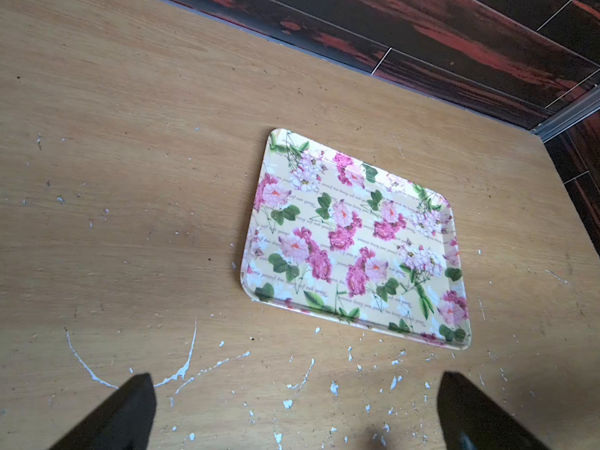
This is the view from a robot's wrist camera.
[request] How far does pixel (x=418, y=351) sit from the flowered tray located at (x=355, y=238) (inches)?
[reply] approx. 5.5 inches
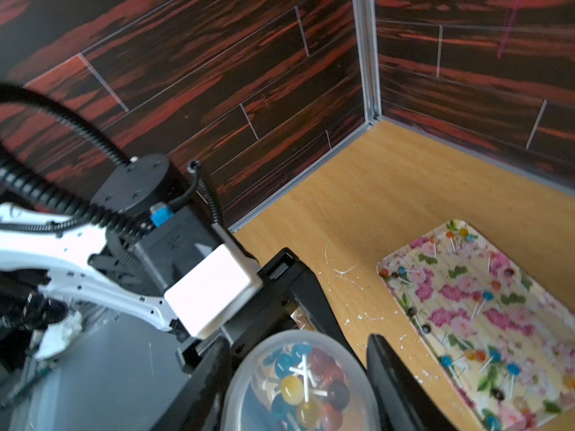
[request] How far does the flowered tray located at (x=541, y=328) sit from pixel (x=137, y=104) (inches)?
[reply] approx. 33.0 inches
